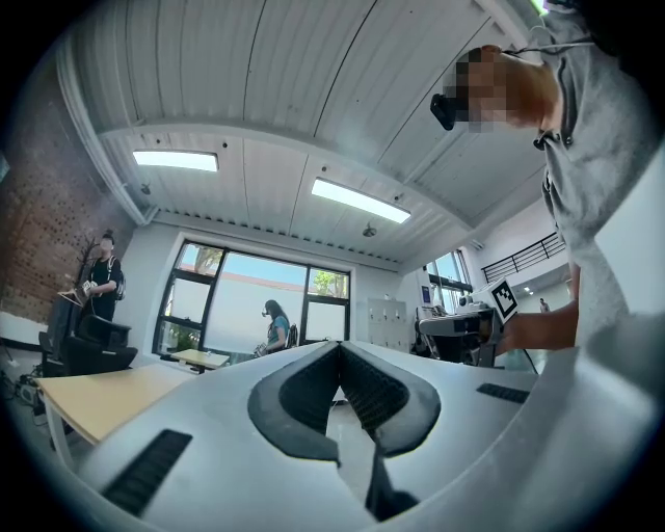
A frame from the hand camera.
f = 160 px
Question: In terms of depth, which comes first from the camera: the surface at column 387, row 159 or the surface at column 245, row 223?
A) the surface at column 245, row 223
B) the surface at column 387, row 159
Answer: B

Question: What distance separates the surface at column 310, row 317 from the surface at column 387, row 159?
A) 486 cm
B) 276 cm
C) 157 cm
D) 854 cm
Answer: B

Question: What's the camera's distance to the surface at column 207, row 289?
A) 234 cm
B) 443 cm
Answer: A

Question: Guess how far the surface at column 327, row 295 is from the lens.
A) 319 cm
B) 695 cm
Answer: A

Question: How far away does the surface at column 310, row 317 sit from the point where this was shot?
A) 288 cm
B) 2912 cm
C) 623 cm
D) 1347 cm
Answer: A

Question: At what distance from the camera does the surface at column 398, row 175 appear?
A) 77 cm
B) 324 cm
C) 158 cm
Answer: C

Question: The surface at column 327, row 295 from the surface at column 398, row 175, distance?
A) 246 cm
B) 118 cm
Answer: A

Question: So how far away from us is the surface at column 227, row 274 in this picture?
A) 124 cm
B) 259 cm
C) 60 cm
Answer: B

